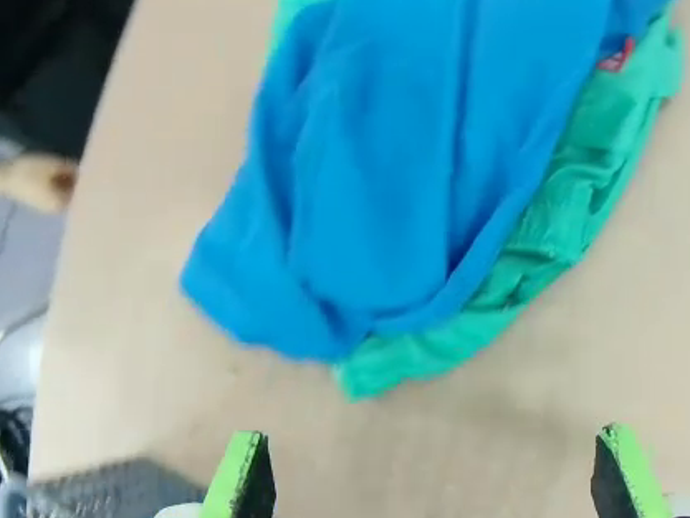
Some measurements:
(1) Is the spot at pixel (209,293) in front of the small red label at (614,60), as seen from the camera?
1. No 2. Yes
Solution: 1. No
(2) Figure out whether the spot at pixel (187,7) or the spot at pixel (555,81) is nearer the camera.
1. the spot at pixel (187,7) 2. the spot at pixel (555,81)
Solution: 2. the spot at pixel (555,81)
(3) What's the z-distance of the spot at pixel (265,23) from the camera?
1. 27.3 cm 2. 40.5 cm
Solution: 2. 40.5 cm
(4) Would you say the shorts at (584,187) sits under 40 cm away from the camera?
1. No 2. Yes
Solution: 2. Yes
(5) Estimate depth: the spot at pixel (601,146).
1. 29.6 cm 2. 60.4 cm
Solution: 1. 29.6 cm
(6) Tell me the distance from the camera to the spot at pixel (285,227).
1. 32.9 cm 2. 61.5 cm 3. 115.2 cm
Solution: 1. 32.9 cm
(7) what's the real distance the shorts at (584,187) to the small red label at (614,60)
1. 7.2 cm 2. 4.1 cm
Solution: 1. 7.2 cm
(8) What is the true 3D distance from the spot at pixel (209,293) to the spot at pixel (555,81)?
1. 42.8 cm 2. 6.2 cm 3. 22.4 cm 4. 11.8 cm
Solution: 3. 22.4 cm
